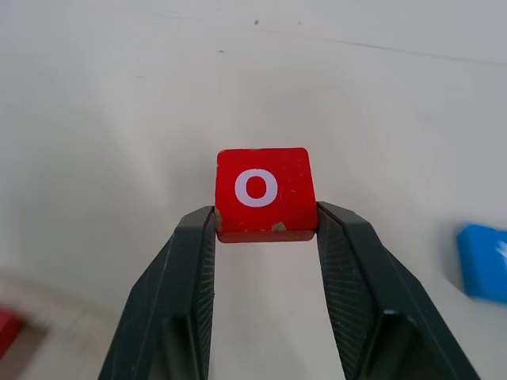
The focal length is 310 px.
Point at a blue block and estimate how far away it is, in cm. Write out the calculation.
Position in the image: (485, 261)
Edges: (481, 225), (481, 299)
Size in pixels = 299 − 225 = 74 px
Physical size ≈ 3.1 cm
Depth = focal length × physical size ÷ size in pixels = 310 × 3.1 ÷ 74 = 13.0 cm
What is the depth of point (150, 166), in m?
0.161
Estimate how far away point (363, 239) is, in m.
0.072
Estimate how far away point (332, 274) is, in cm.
8.3
